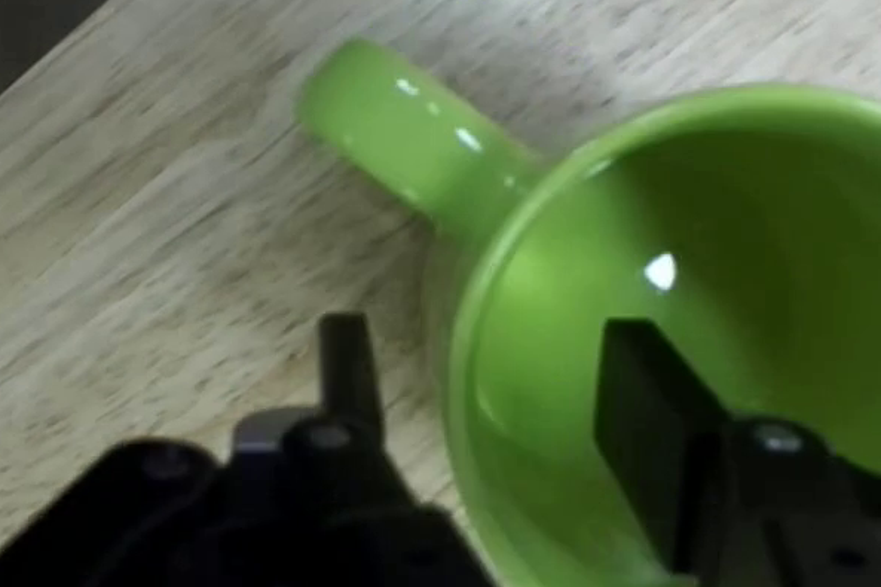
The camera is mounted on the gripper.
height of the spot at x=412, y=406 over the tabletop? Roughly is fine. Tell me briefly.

Its height is 0 centimeters.

